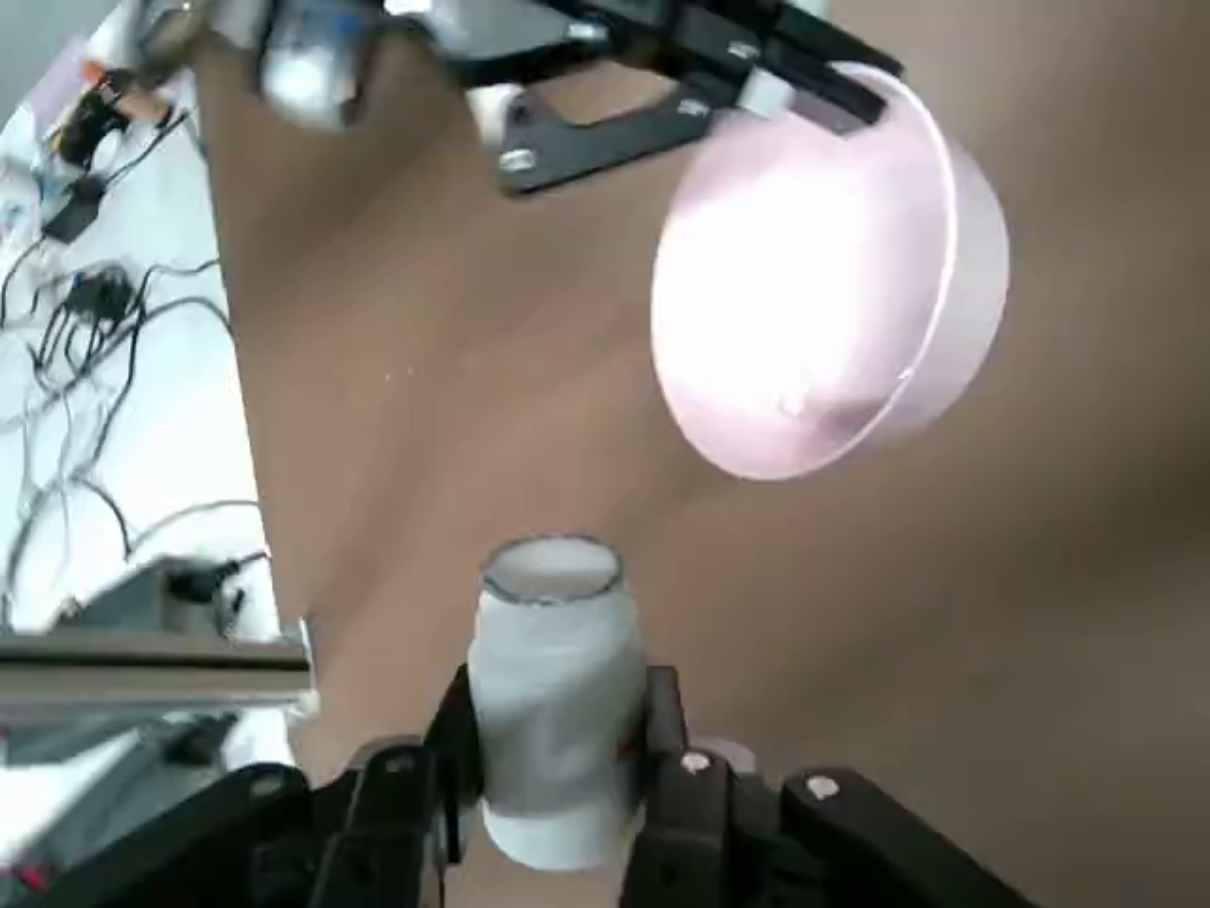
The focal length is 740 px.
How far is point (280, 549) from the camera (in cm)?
62.5
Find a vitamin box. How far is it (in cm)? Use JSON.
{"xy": [554, 700], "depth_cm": 12.4}
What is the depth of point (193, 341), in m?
0.79
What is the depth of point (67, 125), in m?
1.05
